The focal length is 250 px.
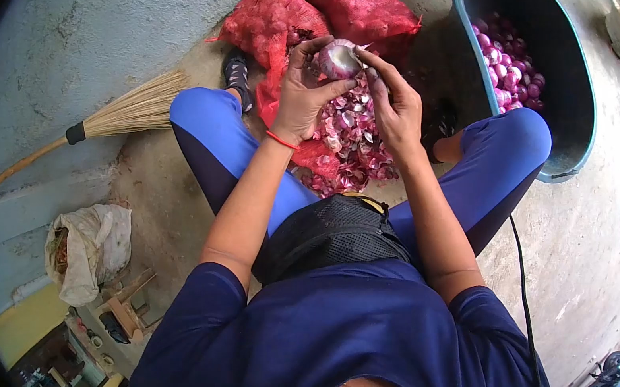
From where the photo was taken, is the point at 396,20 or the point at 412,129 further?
the point at 396,20

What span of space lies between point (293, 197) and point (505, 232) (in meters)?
0.854

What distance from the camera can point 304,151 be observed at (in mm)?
722

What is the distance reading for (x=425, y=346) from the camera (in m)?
0.169

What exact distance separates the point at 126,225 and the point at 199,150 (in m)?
0.961

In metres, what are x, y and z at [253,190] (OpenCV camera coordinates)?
(-0.076, -0.004, 0.326)

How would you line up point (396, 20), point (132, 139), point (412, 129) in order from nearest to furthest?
1. point (412, 129)
2. point (396, 20)
3. point (132, 139)

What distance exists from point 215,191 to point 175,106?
15.7 cm

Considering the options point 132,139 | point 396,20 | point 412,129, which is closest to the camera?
point 412,129

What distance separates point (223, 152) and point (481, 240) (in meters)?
0.440

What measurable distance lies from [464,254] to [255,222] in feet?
1.005

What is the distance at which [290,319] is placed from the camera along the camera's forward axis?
204 mm

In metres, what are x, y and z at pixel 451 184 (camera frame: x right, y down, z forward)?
(0.236, -0.015, 0.361)

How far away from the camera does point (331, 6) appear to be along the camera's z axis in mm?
591

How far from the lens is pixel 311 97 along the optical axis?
0.281m

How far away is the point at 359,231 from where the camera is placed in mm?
315

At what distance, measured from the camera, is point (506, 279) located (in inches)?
29.31

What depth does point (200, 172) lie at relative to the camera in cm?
37.1

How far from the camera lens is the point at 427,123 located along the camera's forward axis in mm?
676

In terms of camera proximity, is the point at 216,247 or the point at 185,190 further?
the point at 185,190

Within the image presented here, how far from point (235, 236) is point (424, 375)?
284 millimetres

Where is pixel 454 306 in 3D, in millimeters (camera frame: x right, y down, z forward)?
(165, 135, 227)
